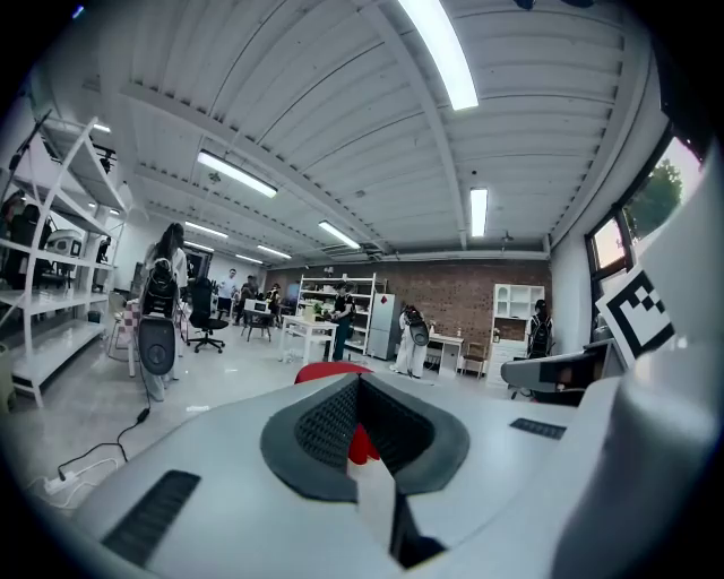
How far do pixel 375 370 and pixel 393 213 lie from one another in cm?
287.7

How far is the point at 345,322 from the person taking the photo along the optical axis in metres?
3.017

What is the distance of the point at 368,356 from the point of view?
12.540 feet

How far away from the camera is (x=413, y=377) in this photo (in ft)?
8.942

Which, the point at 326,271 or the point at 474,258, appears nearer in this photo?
the point at 474,258

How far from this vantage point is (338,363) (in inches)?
46.26

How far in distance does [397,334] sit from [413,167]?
3450 mm

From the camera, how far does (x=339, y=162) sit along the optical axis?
1.849 m

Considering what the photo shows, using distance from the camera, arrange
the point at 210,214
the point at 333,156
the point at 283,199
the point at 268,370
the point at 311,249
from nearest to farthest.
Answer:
1. the point at 333,156
2. the point at 268,370
3. the point at 283,199
4. the point at 210,214
5. the point at 311,249

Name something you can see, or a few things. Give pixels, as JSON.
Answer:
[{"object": "red tablecloth", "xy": [360, 441]}]

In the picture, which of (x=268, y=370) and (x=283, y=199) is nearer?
(x=268, y=370)

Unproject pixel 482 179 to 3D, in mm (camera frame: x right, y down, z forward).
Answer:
(1565, -1434, 1595)

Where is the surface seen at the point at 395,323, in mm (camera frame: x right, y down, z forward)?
(901, 697, 3872)

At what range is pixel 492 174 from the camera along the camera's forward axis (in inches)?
57.92

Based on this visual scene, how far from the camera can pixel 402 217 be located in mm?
2951

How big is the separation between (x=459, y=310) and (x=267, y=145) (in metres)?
4.412

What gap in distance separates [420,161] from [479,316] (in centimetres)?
312.0

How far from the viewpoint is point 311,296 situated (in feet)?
18.421
